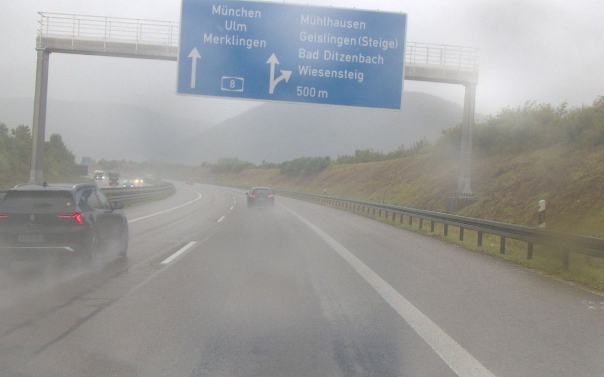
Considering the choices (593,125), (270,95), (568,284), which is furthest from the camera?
(270,95)

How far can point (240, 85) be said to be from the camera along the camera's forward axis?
1412 inches

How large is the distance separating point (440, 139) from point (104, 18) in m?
16.9

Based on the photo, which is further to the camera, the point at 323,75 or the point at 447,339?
the point at 323,75

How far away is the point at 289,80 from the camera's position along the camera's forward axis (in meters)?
36.0

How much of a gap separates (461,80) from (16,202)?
27.7 meters

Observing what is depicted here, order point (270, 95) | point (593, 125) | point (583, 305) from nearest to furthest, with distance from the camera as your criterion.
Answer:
point (583, 305), point (593, 125), point (270, 95)

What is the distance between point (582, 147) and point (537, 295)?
80.9 feet

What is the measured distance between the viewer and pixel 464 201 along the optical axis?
3607 centimetres

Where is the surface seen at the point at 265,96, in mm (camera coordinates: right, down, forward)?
(-1766, -4267, 35950)

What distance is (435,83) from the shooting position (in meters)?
36.0

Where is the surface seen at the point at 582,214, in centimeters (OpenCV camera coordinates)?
(916, 79, 2420)

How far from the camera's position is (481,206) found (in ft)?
112

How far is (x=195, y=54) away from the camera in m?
35.7

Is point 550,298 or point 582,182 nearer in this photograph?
point 550,298

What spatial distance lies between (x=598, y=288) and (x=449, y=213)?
24.6 meters

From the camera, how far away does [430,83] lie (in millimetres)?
36059

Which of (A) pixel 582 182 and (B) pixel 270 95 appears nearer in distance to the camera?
(A) pixel 582 182

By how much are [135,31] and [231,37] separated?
451 centimetres

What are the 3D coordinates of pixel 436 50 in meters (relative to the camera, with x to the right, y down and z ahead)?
(6.50, -6.35, 35.78)

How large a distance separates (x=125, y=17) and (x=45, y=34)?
406cm

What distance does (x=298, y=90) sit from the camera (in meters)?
36.1

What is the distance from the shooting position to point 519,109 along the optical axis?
43.7m
